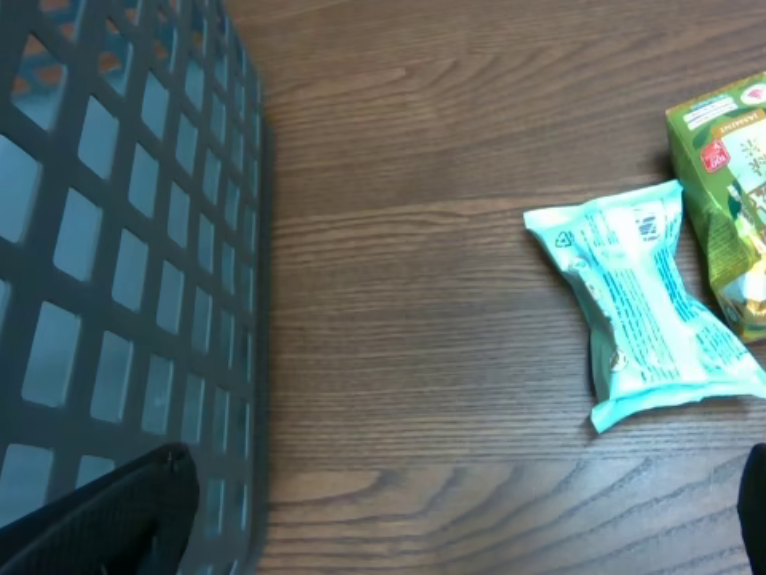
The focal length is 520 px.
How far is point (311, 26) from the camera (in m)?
0.423
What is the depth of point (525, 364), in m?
0.284
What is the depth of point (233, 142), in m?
0.279
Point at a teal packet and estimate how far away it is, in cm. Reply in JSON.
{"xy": [671, 360], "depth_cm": 23.7}
